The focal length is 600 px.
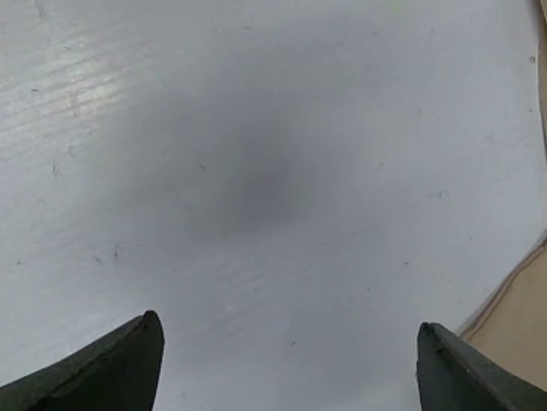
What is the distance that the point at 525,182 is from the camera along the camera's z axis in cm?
28.3

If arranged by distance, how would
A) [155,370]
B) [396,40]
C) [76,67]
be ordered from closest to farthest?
1. [155,370]
2. [76,67]
3. [396,40]

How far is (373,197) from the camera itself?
268 millimetres

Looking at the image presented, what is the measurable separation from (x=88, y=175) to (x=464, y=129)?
16.6cm

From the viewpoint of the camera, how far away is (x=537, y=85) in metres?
0.277

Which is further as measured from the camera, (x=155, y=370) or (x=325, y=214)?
(x=325, y=214)

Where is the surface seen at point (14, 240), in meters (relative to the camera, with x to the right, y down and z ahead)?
(-0.103, 0.014, 0.242)

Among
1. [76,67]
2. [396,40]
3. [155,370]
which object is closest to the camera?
[155,370]

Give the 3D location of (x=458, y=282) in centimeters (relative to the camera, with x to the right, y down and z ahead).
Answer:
(9.0, 3.8, 28.3)

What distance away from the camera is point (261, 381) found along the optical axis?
10.61 inches

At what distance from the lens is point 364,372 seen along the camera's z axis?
27.9 cm

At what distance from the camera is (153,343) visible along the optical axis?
144mm

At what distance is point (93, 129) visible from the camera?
0.242 meters

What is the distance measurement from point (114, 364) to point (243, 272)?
14.7cm

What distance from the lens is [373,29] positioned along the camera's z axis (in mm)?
259

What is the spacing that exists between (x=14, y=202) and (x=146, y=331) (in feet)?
0.426

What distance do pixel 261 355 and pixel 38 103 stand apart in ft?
0.458

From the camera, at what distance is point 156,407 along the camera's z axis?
0.856 ft

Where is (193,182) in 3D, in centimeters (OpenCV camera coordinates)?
(-3.3, -0.9, 25.2)

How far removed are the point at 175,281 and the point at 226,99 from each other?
0.079m

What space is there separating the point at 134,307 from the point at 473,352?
0.558ft

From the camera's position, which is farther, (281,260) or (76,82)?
(281,260)
